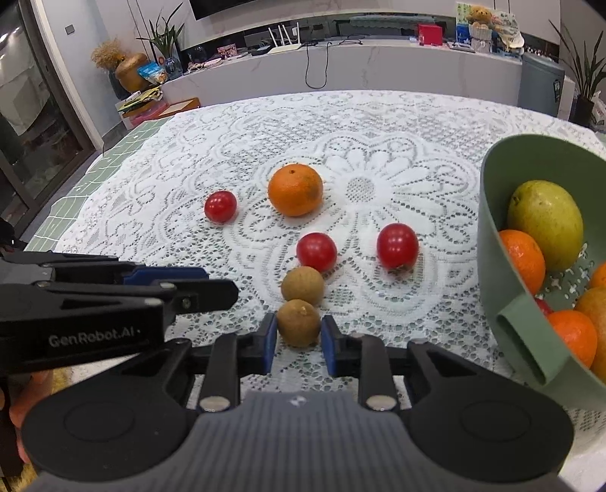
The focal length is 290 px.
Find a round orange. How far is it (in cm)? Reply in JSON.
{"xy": [295, 188], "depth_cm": 22.7}
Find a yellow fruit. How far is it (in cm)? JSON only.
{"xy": [297, 316], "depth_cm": 15.2}
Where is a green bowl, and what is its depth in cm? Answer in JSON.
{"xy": [529, 342], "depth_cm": 6.9}
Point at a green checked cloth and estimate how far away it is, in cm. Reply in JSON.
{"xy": [66, 209], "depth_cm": 41.2}
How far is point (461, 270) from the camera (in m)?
0.184
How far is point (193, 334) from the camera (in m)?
0.195
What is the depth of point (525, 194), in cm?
14.3
